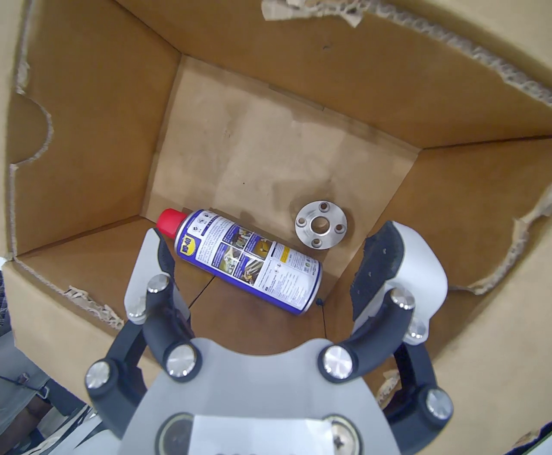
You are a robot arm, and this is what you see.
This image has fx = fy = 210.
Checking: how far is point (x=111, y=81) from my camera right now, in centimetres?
16.9

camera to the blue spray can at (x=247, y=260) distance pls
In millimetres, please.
212

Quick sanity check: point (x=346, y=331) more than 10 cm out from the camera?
yep

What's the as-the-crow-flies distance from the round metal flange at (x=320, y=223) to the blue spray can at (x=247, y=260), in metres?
0.095

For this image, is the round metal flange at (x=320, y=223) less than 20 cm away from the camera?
nope

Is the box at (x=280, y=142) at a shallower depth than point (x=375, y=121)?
nope

